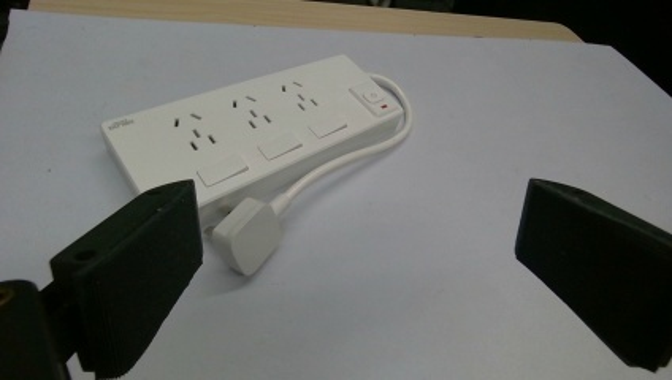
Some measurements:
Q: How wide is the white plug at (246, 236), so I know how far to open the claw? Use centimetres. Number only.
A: 3.8
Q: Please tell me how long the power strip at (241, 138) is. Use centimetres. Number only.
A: 21.0
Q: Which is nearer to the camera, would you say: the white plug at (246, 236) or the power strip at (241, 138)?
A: white plug
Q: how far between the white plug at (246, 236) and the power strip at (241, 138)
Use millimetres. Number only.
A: 78
